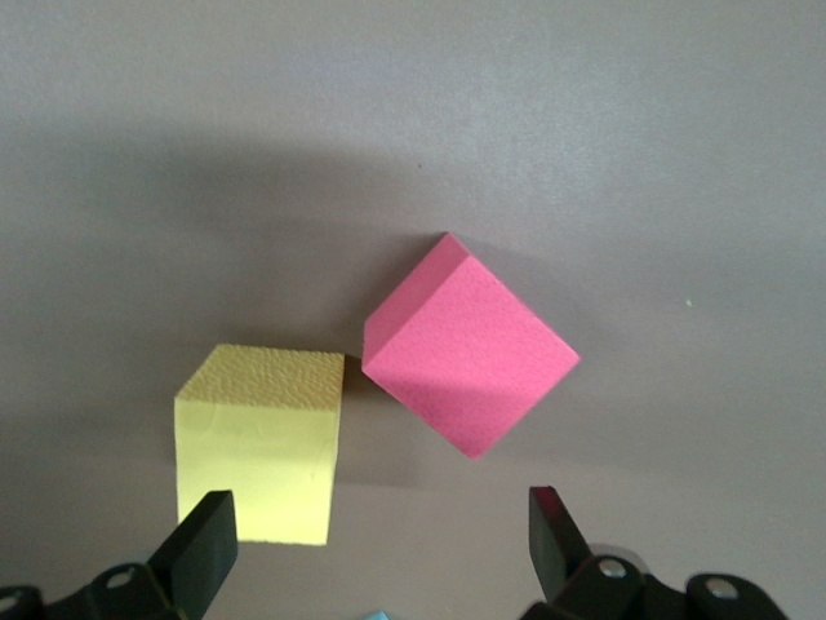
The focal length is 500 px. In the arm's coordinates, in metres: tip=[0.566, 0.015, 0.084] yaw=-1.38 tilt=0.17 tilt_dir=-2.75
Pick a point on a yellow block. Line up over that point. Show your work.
Yellow block: at (256, 412)
Going straight down, the gripper lands at: (386, 381)
Error right in the picture: about -0.048 m
Error up in the picture: about 0.015 m (measured parallel to the ground, though from here the point appears below the landing spot)
Picture right, in the arm's axes = (cos(yaw), sin(yaw)) = (cos(-1.38), sin(-1.38)) = (0.190, -0.982)
Picture up, in the arm's axes = (-sin(yaw), cos(yaw)) = (0.982, 0.190)
Move = error right * picture right + error up * picture up = -0.048 * (0.190, -0.982) + 0.015 * (0.982, 0.190) = (0.006, 0.050) m
Target = tip + move = (0.566, 0.015) + (0.006, 0.050) = (0.572, 0.065) m
Distance to move = sqrt(0.006^2 + 0.050^2) = 0.050 m
Lined up already (within 0.02 m)? 0.050 >= 0.02, so no
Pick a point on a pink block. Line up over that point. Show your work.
Pink block: at (466, 355)
Going straight down, the gripper lands at: (386, 381)
Error right in the picture: about 0.032 m
Error up in the picture: about 0.037 m
Picture right, in the arm's axes = (cos(yaw), sin(yaw)) = (cos(-1.38), sin(-1.38)) = (0.190, -0.982)
Picture up, in the arm's axes = (-sin(yaw), cos(yaw)) = (0.982, 0.190)
Move = error right * picture right + error up * picture up = 0.032 * (0.190, -0.982) + 0.037 * (0.982, 0.190) = (0.042, -0.024) m
Target = tip + move = (0.566, 0.015) + (0.042, -0.024) = (0.608, -0.009) m
Distance to move = sqrt(0.042^2 + (-0.024)^2) = 0.048 m
Lined up already (within 0.02 m)? 0.048 >= 0.02, so no
